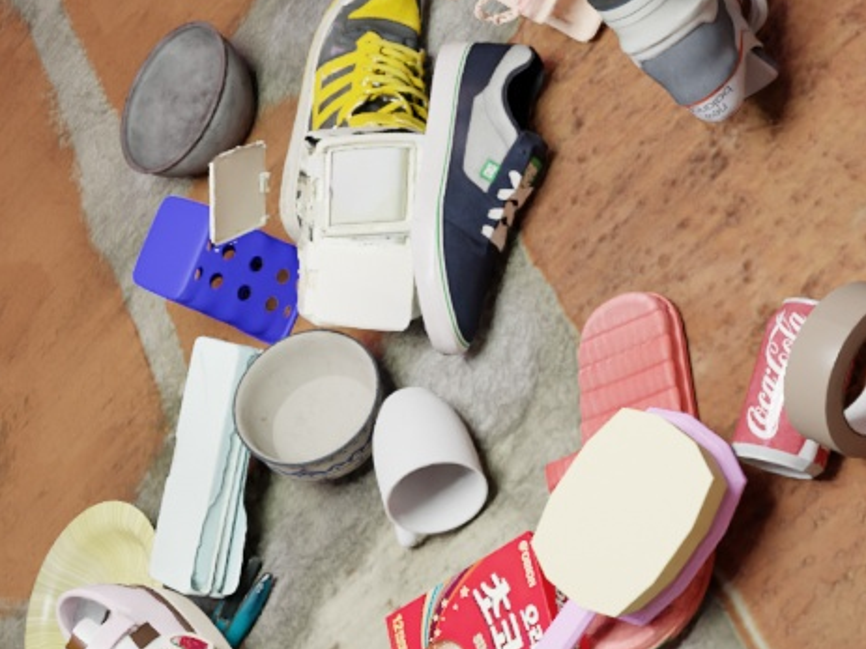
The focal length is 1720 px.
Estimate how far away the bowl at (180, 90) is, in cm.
153.9
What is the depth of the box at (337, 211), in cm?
122.6
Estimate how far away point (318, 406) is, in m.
1.254
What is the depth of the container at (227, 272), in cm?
139.9
